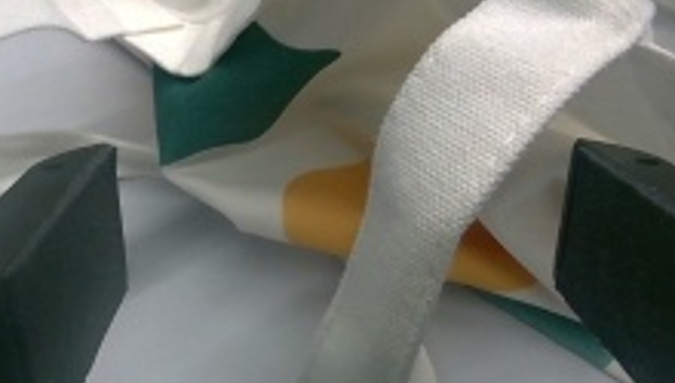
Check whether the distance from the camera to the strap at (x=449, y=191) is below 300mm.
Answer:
Yes.
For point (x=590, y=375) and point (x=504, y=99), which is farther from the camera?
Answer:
Probably point (x=590, y=375).
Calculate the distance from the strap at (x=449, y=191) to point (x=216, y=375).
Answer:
I get 123mm.
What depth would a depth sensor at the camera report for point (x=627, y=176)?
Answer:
Approximately 95mm.
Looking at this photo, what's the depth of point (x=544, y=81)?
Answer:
Point (x=544, y=81) sits about 106mm away.
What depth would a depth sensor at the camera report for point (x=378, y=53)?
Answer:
It's about 198mm away.
